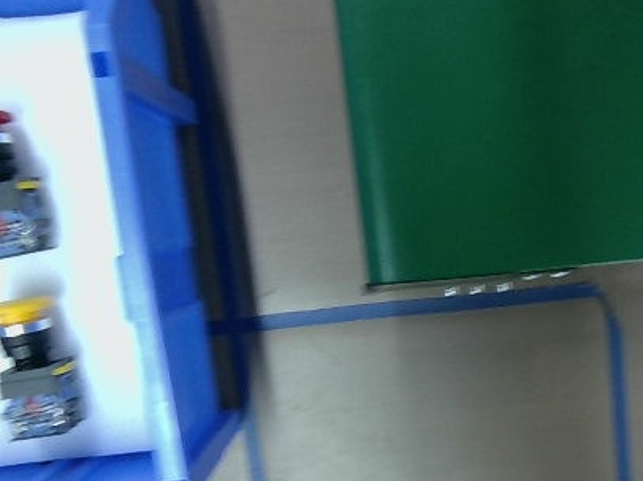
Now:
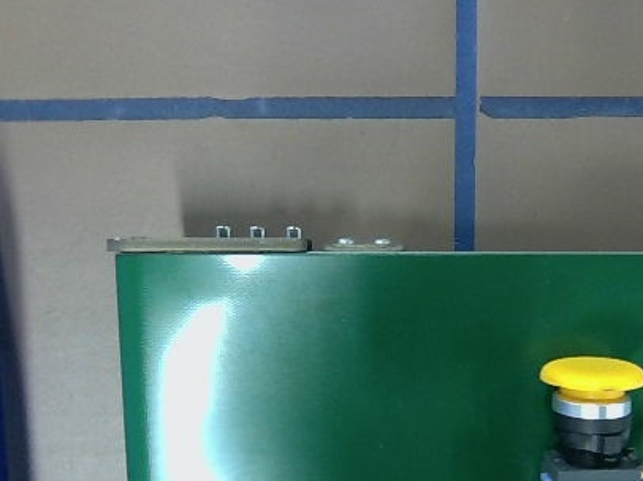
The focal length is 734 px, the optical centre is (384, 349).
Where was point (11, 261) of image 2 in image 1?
[218, 46]
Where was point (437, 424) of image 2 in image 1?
[605, 106]
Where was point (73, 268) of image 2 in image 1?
[269, 46]
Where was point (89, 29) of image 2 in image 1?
out of view
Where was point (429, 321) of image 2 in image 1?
[593, 19]
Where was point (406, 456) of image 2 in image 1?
[581, 135]
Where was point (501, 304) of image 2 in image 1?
out of view
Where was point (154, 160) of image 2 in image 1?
out of view
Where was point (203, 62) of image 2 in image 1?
out of view
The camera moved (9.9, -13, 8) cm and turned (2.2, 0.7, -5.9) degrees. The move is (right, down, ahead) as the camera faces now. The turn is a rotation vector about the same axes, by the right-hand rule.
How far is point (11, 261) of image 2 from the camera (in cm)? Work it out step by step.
Match in image 1: (218, 46)
Lens distortion: small
With the camera's turn undone = (218, 46) rotated by (-2.2, -0.7, 5.9) degrees = (241, 62)
Disparity in x = 241 - 11 = 230 px
Pixels from centre = 241 - 384 = -143 px
Depth = (focal length · move right - pixels from centre · move ahead) / disparity = (734 · 9.9 - (-143) · 8) / 230 = (7266.6 - (-1144)) / 230 = 8410.6 / 230 = 36.6 cm
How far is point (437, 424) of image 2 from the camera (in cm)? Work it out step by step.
Match in image 1: (605, 106)
Lens distortion: small
With the camera's turn undone = (605, 106) rotated by (-2.2, -0.7, 5.9) degrees = (615, 161)
Disparity in y = 161 - 424 = -263 px
Pixels from centre = 161 - 349 = -188 px
Depth = (focal length · move down - pixels from centre · move ahead) / disparity = (734 · (-13) - (-188) · 8) / (-263) = (-9542 - (-1504)) / (-263) = -8038 / (-263) = 30.6 cm
